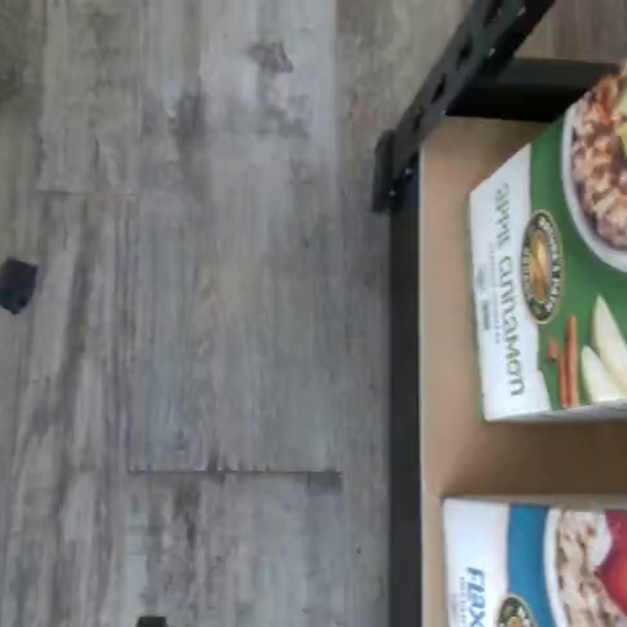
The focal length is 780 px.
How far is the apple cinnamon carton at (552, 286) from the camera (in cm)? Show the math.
Real size ≈ 12.6 cm
Edges: (552, 124), (552, 417)
Size in the image = 417 − 124 = 293 px
Depth = focal length × real size ÷ size in the image = 780 × 12.6 ÷ 293 = 33.5 cm
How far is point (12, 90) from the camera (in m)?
0.528
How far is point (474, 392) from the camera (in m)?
0.420
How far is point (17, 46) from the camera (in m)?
0.534
